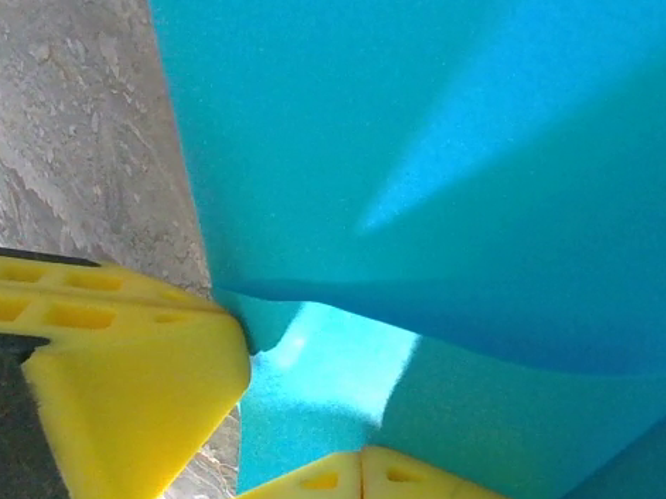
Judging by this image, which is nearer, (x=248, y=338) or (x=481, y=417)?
(x=481, y=417)

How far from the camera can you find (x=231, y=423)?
12.6 cm

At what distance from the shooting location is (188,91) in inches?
4.16

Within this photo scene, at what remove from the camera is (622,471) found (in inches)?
2.35

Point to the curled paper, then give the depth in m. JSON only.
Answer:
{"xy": [497, 115], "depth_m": 0.062}

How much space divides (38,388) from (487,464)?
62 millimetres

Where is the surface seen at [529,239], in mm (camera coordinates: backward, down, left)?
(-62, -1, -22)

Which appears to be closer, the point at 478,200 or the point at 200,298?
the point at 478,200

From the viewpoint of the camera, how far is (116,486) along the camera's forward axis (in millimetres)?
84

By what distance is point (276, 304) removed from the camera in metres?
0.099

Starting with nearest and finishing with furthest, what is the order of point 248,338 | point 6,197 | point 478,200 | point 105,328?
point 478,200, point 105,328, point 248,338, point 6,197

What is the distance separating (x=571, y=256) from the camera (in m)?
0.059

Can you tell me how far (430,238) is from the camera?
72 millimetres

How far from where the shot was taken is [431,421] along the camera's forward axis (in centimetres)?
7.9

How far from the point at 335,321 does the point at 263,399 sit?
0.032 metres

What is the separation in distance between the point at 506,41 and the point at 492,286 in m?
0.028

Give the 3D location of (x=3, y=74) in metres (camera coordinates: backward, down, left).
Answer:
(-0.182, -0.056, 0.105)

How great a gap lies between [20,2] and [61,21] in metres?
0.027
